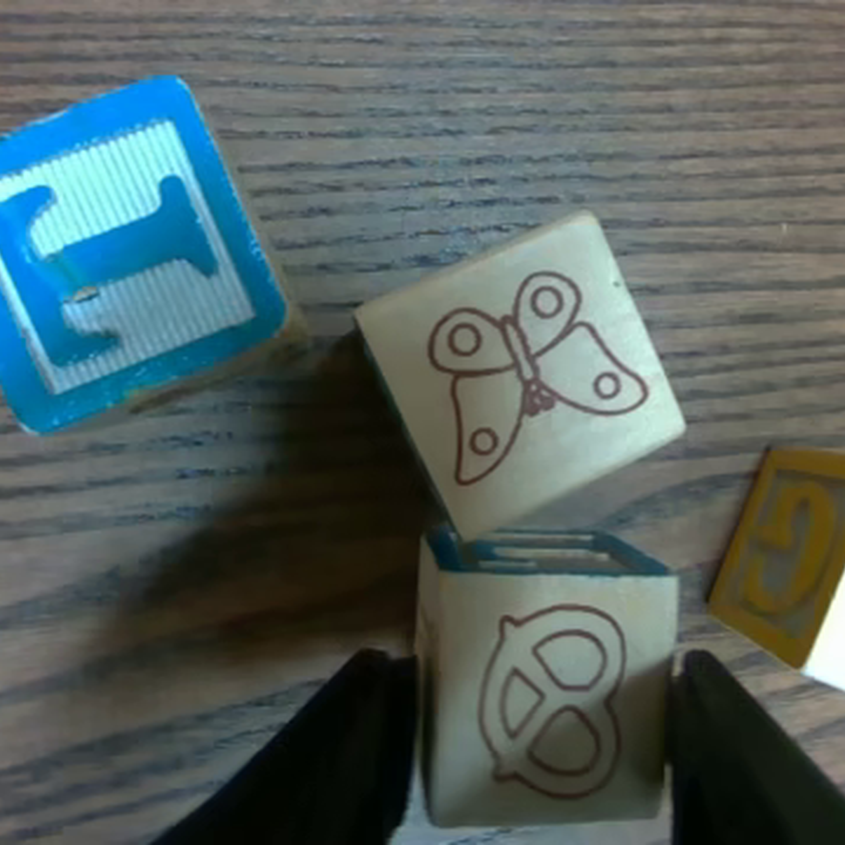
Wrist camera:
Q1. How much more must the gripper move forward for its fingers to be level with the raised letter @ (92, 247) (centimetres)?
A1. It's 0.7 cm.

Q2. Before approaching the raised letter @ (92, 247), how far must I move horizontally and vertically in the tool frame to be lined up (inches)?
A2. The gripper should go 1.7 in left and 2.1 in up.

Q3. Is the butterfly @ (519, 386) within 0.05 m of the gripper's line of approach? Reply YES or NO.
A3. YES

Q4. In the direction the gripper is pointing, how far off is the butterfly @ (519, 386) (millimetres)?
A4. Around 9 mm forward.

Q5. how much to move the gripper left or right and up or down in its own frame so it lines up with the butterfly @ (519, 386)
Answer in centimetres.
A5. The sideways and vertical offset from the gripper's axis to the butterfly @ (519, 386) is 0.1 cm right and 3.8 cm up.

